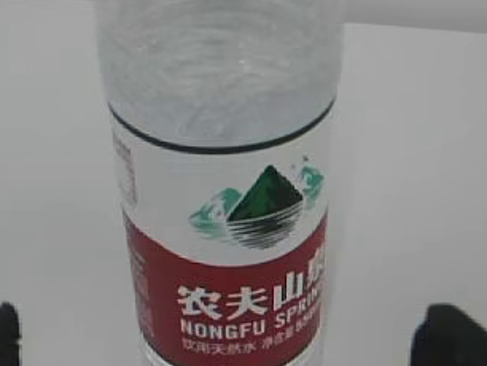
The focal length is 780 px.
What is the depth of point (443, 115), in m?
0.408
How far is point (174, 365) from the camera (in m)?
0.246
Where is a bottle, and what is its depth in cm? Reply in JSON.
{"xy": [218, 2], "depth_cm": 17.8}
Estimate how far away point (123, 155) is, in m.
0.206
